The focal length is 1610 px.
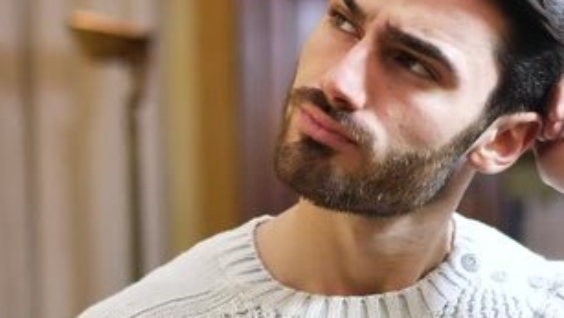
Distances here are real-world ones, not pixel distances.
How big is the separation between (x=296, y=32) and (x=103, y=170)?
22.2 inches

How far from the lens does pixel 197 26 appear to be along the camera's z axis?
373 cm

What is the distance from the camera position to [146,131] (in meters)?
3.60

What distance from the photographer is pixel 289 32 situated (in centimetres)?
334

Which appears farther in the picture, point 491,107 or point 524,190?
point 524,190

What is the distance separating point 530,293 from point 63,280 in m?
2.16

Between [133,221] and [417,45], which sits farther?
[133,221]

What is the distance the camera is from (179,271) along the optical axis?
1.51 m

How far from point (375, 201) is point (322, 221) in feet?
0.23

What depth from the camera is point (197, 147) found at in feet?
12.3

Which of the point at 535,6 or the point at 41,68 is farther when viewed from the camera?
the point at 41,68

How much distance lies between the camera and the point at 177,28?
3.73 m

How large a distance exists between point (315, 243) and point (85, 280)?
218 centimetres

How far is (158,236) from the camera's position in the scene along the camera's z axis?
3644mm

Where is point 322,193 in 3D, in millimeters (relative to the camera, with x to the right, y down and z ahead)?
(35, 30, 1390)

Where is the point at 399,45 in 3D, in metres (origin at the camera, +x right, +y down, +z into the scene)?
(0.10, -0.10, 1.39)

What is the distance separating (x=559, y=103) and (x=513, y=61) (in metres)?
0.09

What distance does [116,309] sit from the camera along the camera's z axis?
1.46 metres

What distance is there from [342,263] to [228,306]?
113 millimetres

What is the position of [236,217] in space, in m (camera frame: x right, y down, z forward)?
(-0.10, 0.13, 3.64)

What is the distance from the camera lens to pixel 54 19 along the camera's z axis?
3577 millimetres
